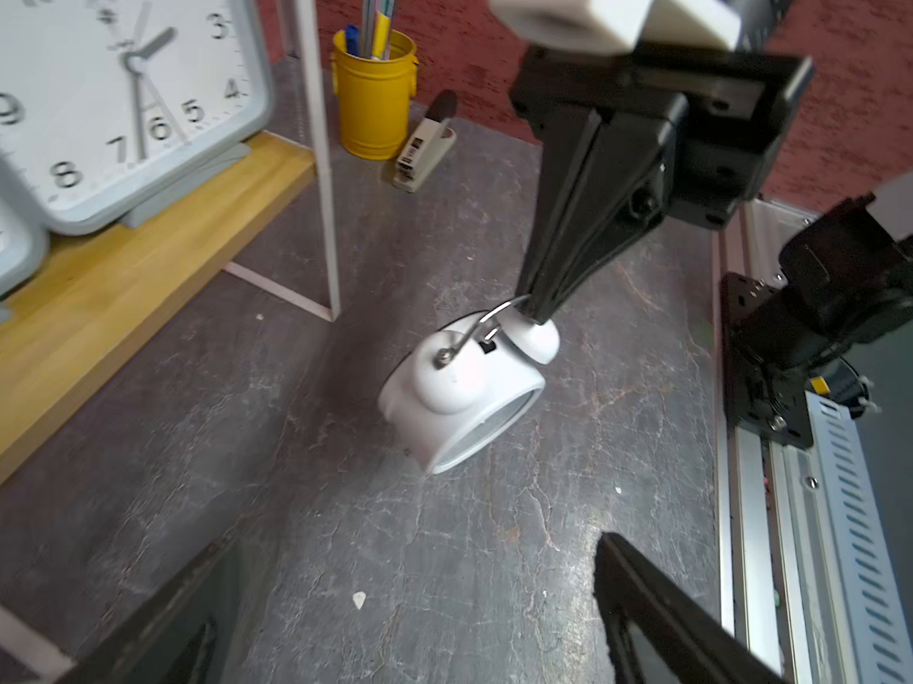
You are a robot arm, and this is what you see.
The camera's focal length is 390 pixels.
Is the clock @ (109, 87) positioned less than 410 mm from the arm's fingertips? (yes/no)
Yes.
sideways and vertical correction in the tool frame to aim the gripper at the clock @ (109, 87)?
141 mm to the left, 102 mm up.
